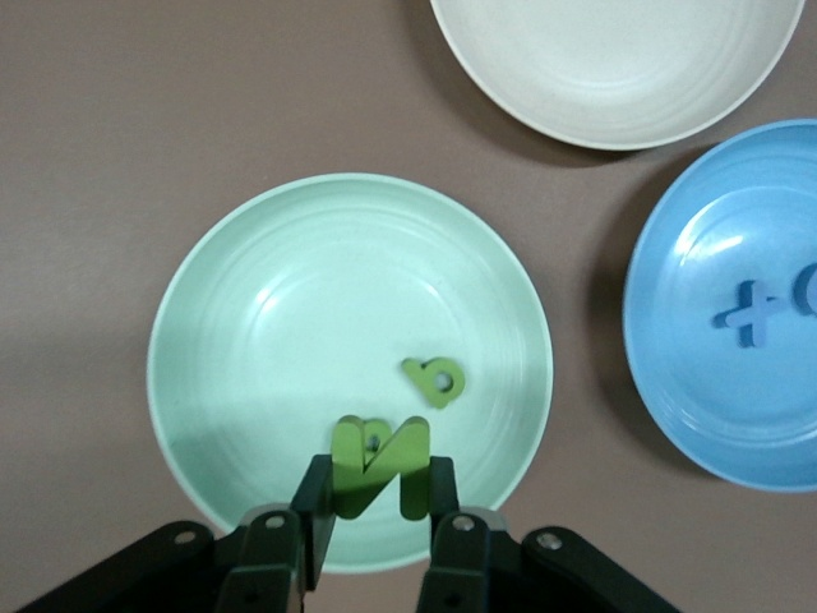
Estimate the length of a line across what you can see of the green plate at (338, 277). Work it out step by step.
True size ≈ 19.4 cm
Edges: (148, 364), (546, 329)
Apparent size = √((546 − 148)² + (364 − 329)²) = 400 px
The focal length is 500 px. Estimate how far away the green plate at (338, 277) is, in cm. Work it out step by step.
Distance from the camera = focal length × true size / apparent size = 500 × 19.4 / 400 = 24.2 cm
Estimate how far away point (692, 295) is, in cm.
27.1
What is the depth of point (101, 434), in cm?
26.3
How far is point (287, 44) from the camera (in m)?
0.256
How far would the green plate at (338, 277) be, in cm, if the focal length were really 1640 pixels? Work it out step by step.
Distance from the camera = focal length × true size / apparent size = 1640 × 19.4 / 400 = 79.5 cm
